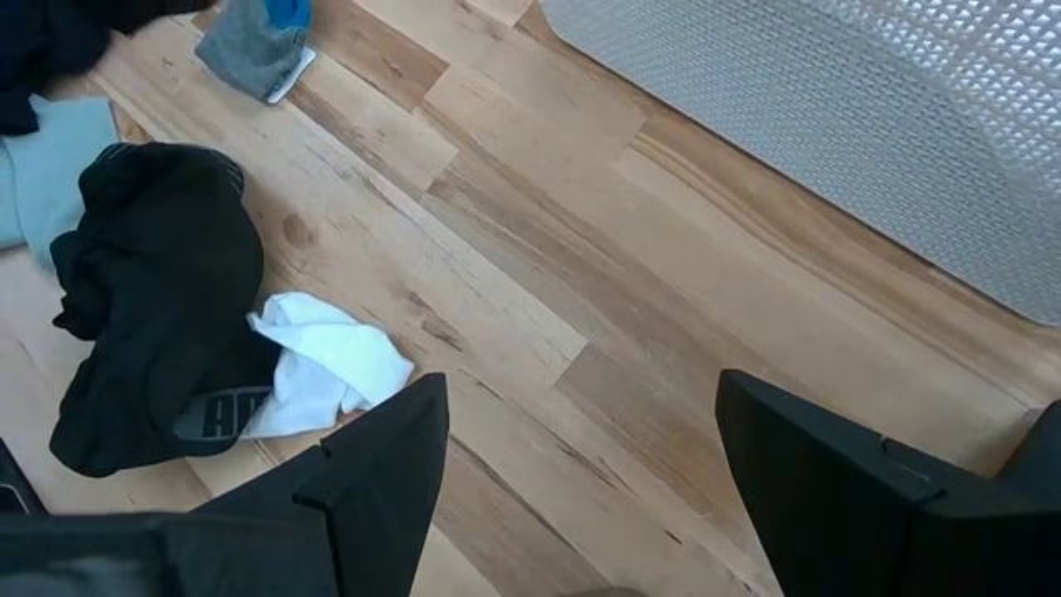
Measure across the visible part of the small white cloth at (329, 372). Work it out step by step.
True size ~ 7.2 cm
Edges: (326, 426), (333, 307)
Size in the image = sqrt((333 - 326)**2 + (426 - 307)**2) = 119 px
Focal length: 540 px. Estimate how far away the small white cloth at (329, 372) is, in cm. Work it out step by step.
Distance from the camera = focal length * true size / size in the image = 540 * 7.2 / 119 = 32.7 cm
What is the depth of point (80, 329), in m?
0.337
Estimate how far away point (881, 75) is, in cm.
18.1
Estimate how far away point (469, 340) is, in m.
0.317
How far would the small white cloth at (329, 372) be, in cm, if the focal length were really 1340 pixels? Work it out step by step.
Distance from the camera = focal length * true size / size in the image = 1340 * 7.2 / 119 = 81.1 cm
